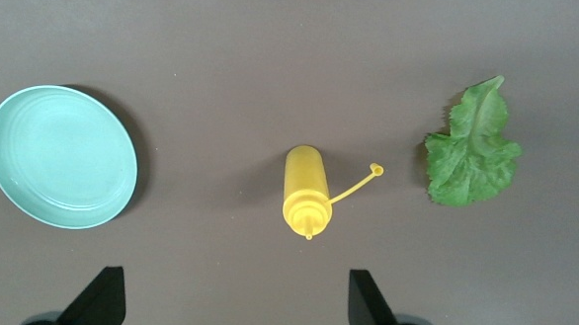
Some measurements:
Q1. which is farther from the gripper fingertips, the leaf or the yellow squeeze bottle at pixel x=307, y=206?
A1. the leaf

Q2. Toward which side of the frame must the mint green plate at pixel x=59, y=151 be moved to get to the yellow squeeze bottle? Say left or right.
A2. right

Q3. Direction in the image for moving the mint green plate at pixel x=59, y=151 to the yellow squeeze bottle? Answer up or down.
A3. down

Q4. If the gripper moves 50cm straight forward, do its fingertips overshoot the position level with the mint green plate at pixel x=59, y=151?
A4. yes

